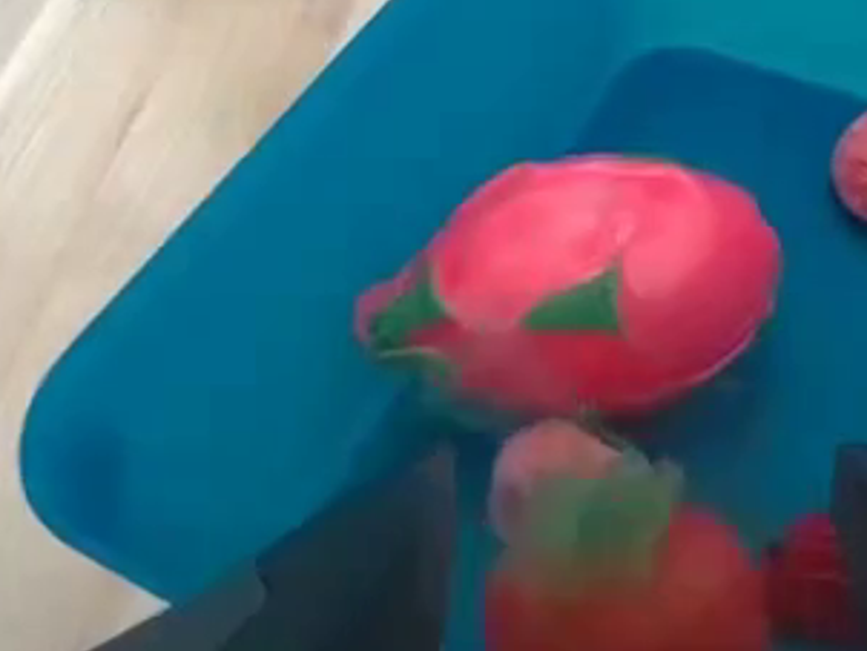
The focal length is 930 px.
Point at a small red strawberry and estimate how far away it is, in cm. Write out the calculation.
Pixel: (802, 569)
Endpoints: (796, 523), (818, 645)
Span in the image = √((818 - 796)² + (645 - 523)²) = 124 px
True span ≈ 2.0 cm
Depth = focal length · true span / span in the image = 930 · 2.0 / 124 = 15.0 cm
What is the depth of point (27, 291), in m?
0.21
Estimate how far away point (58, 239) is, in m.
0.22
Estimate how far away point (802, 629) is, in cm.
15.4
